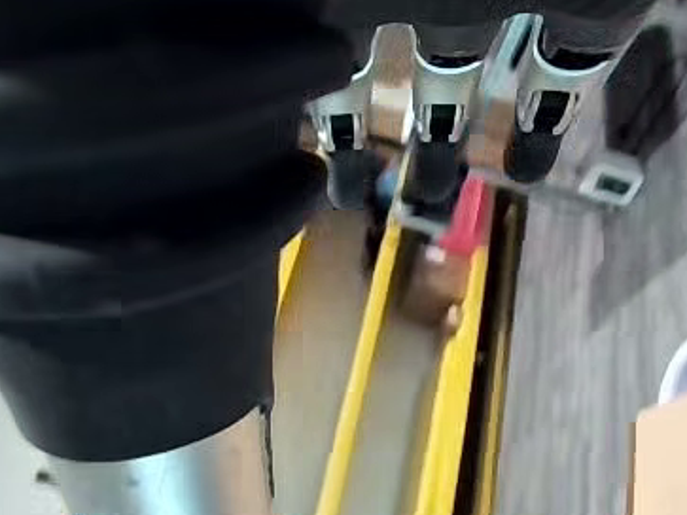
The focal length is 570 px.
Compute the depth of the spot at [129, 324] in camera coordinates.
about 2 in
Where along the depth axis is the spot at [674, 381], counting from the camera?
about 17 in
How far into the scene is the spot at [228, 362], counting from the camera?
about 3 in
which one closer to camera, the spot at [188, 243] or the spot at [553, 14]?
the spot at [188, 243]
The spot at [150, 301] is how far from the camera?
about 2 in
Based on this photo, what's the distance between the spot at [12, 375] and the spot at [553, 14]?
about 3 in
Not the pixel distance, the real one: how far is the spot at [228, 362] from the spot at [674, 381]?
about 18 in
